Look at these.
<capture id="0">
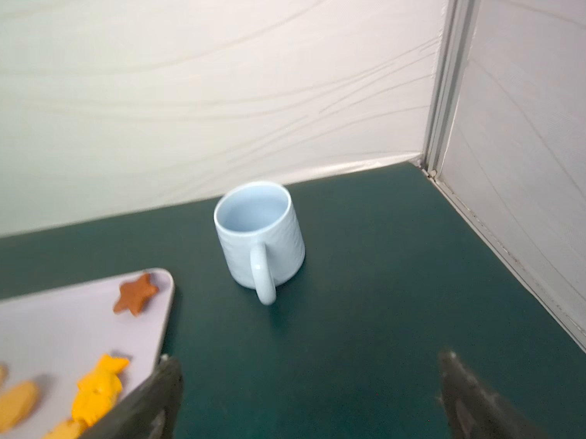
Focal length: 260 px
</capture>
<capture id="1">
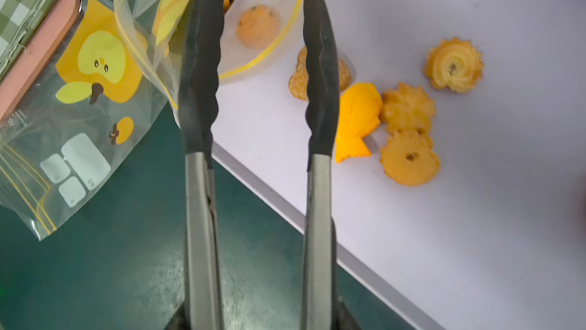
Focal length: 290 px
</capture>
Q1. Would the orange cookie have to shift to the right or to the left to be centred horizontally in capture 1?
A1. left

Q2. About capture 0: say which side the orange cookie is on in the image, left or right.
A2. left

